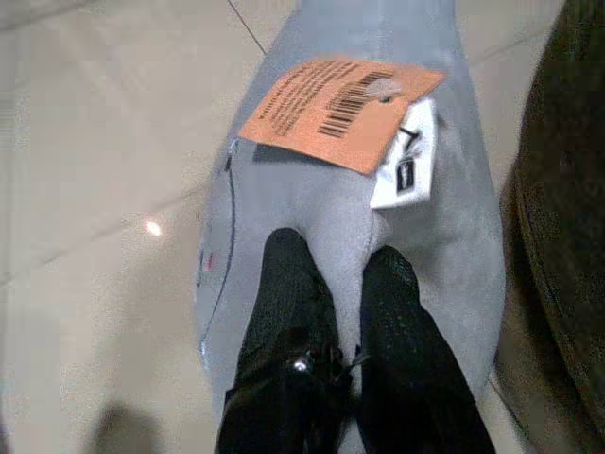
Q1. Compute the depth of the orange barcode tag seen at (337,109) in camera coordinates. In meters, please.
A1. It's 0.111 meters away.

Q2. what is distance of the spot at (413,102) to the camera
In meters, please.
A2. About 0.103 meters from the camera.

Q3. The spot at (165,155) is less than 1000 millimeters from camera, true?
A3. Yes

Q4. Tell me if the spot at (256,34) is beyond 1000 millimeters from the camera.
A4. No

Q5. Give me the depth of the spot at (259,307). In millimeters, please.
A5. Roughly 74 millimeters.

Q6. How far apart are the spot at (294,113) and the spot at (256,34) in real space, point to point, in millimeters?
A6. 795 millimeters

